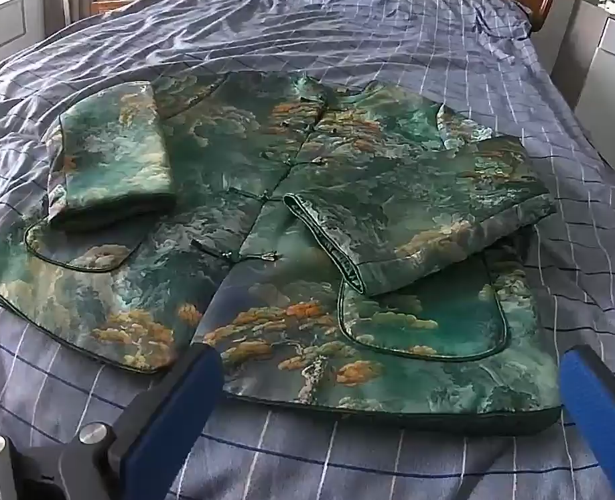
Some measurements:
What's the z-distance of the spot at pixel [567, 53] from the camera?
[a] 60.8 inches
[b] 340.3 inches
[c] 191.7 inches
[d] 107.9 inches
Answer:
[a]
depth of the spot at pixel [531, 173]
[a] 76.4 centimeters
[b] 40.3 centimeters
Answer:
[b]
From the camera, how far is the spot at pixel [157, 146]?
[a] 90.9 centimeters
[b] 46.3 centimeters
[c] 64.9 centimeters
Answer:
[b]
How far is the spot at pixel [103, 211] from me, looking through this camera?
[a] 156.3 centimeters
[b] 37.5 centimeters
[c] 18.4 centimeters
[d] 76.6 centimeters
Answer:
[b]
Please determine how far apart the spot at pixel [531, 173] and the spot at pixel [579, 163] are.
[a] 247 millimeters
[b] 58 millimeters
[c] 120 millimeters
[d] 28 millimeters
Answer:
[a]
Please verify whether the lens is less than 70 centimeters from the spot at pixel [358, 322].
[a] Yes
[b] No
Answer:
[a]
